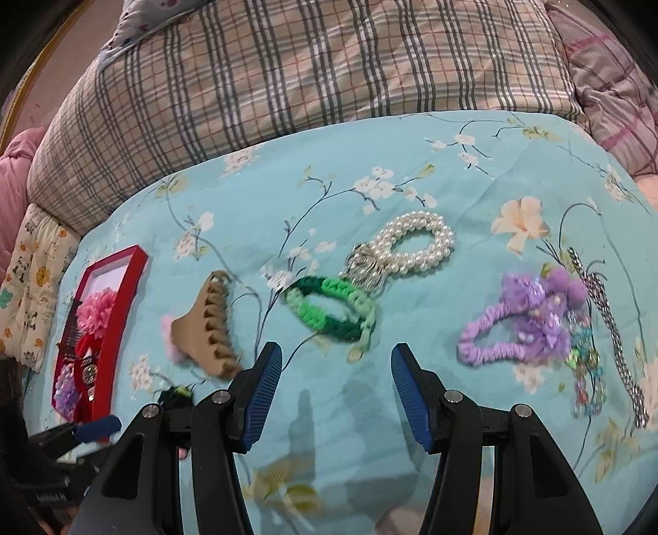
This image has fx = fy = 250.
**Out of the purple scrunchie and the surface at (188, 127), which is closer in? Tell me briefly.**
The purple scrunchie, I think.

